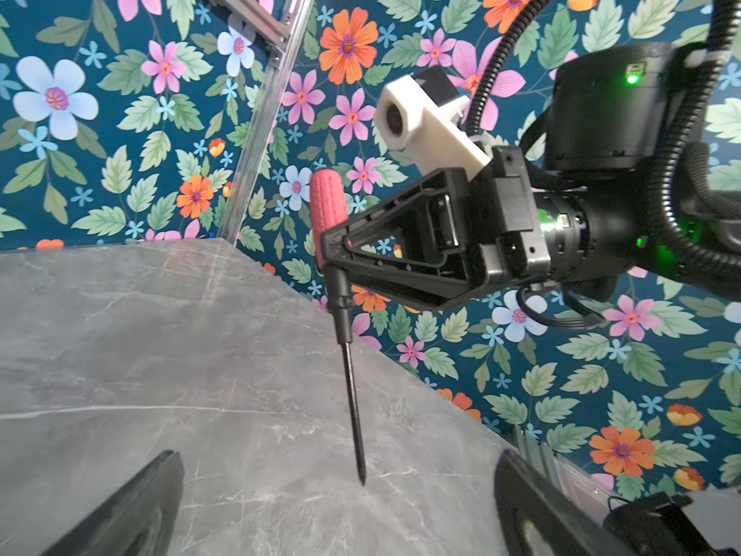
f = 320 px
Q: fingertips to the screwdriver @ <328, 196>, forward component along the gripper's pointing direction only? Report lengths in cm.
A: 11.8 cm
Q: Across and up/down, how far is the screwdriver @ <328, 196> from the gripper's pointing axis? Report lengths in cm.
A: left 0.9 cm, up 4.9 cm
